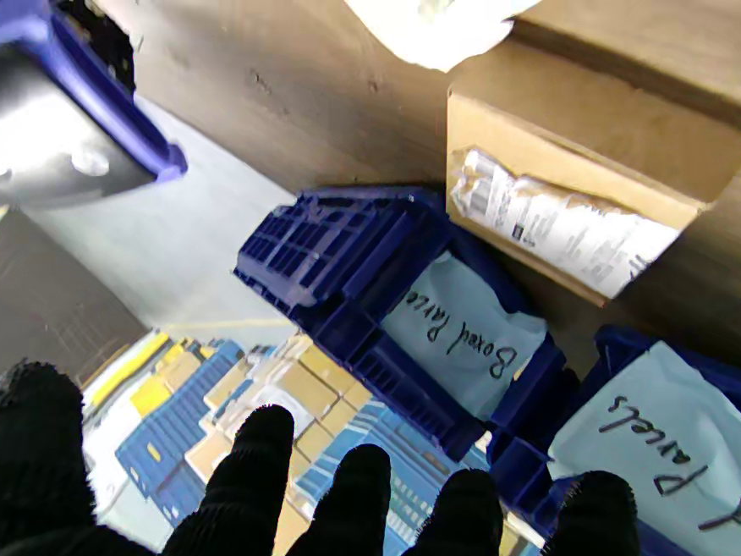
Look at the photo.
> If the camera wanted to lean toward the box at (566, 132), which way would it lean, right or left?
Right
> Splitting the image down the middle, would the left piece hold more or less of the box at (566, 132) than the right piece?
Less
